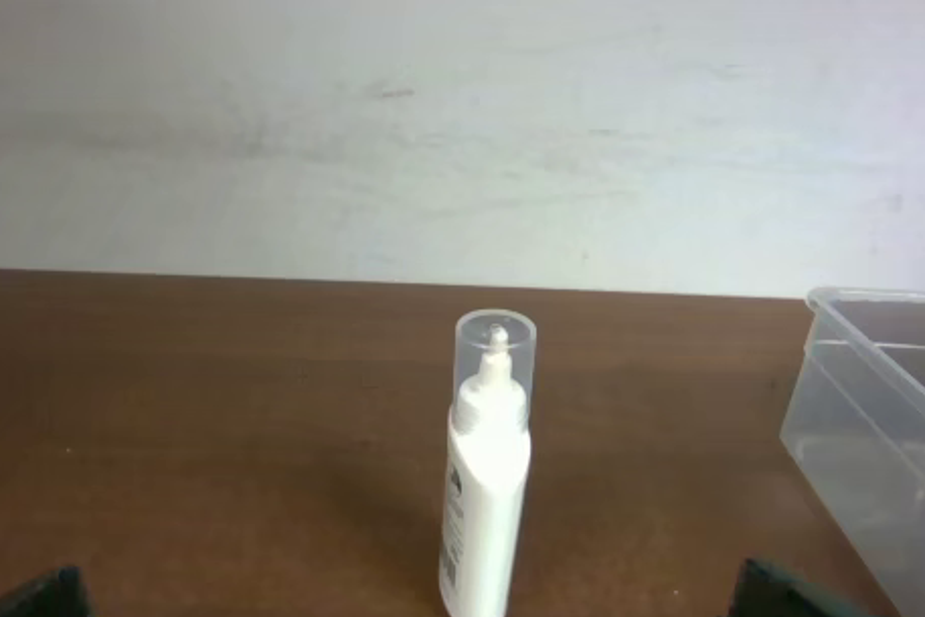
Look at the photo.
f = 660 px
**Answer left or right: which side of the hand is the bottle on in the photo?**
Right

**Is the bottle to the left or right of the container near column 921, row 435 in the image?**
Left

